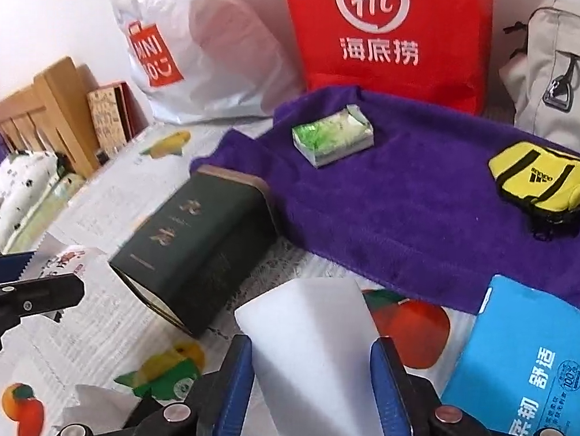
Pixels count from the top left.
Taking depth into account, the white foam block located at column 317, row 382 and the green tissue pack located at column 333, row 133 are 0.29 metres apart.
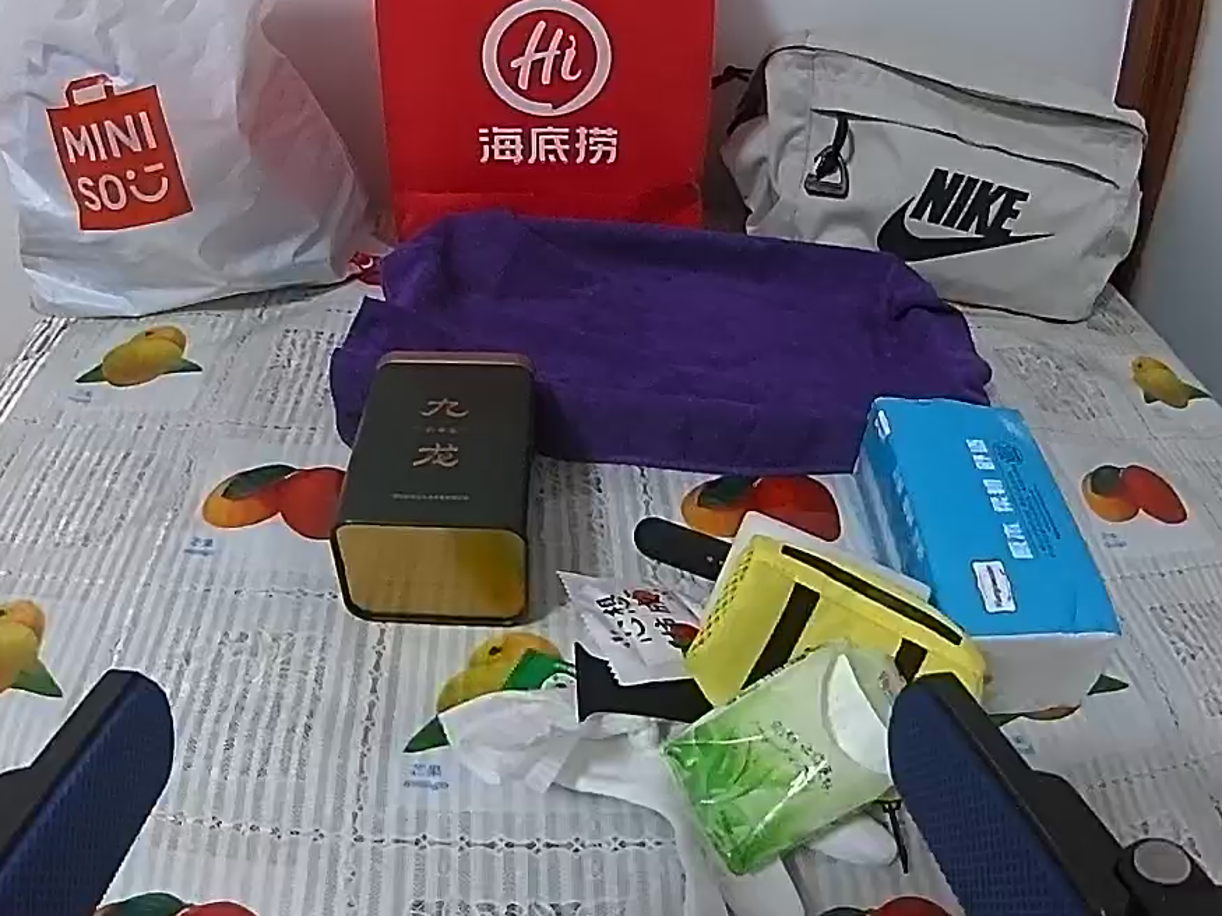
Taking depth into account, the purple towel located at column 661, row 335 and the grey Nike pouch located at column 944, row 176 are 0.25 metres apart.
